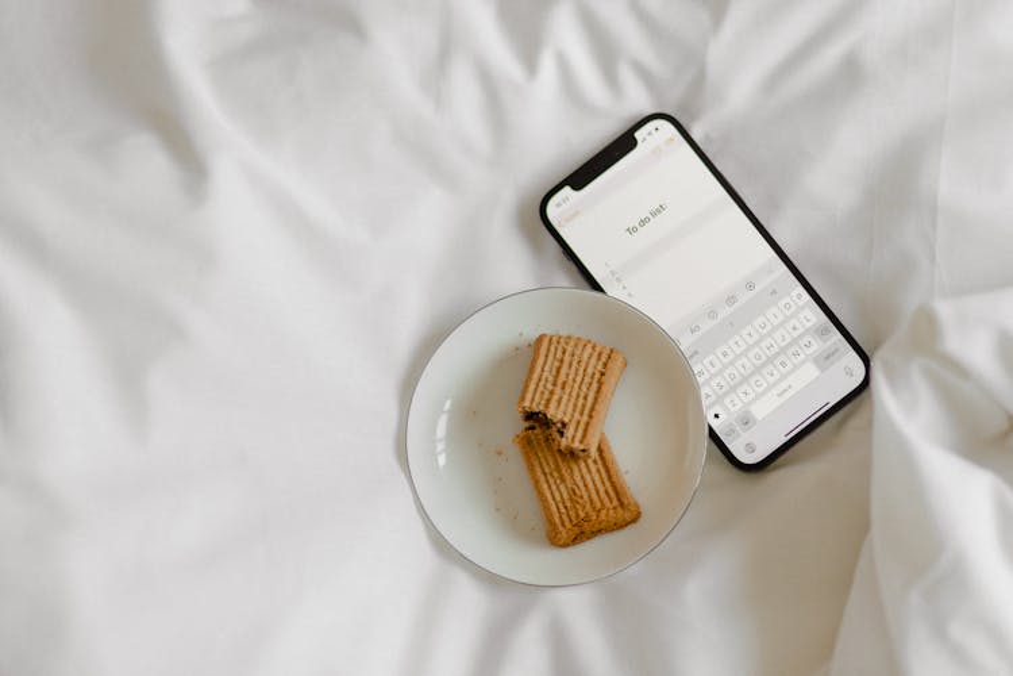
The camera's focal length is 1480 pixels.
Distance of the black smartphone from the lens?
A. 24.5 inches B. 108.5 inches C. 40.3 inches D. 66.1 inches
A
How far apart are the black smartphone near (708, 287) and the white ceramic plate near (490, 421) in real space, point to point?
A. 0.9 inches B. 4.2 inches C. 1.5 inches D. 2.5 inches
B
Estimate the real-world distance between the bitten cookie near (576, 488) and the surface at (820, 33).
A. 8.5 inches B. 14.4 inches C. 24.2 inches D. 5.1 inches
A
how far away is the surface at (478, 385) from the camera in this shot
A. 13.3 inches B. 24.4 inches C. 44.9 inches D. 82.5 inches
B
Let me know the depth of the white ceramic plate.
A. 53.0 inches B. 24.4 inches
B
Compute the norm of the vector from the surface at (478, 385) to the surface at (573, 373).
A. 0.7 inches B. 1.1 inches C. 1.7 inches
C
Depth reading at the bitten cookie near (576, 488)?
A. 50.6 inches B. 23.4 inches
B
